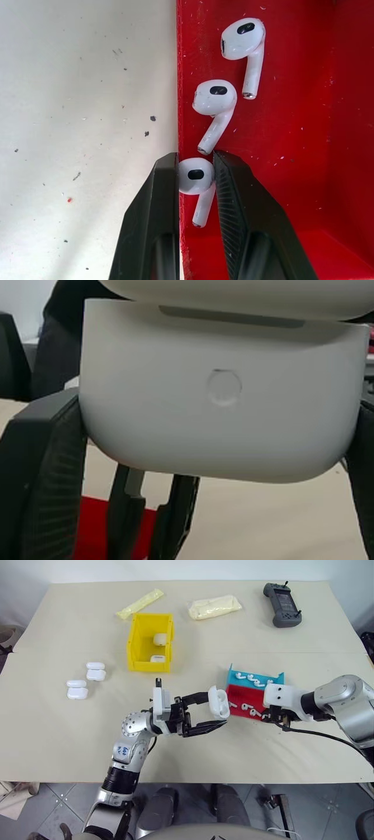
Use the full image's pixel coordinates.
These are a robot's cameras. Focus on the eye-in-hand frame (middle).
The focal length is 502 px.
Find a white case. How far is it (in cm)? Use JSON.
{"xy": [232, 341], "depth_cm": 8.6}
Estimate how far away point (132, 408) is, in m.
0.087
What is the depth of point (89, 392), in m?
0.090
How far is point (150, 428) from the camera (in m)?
0.088
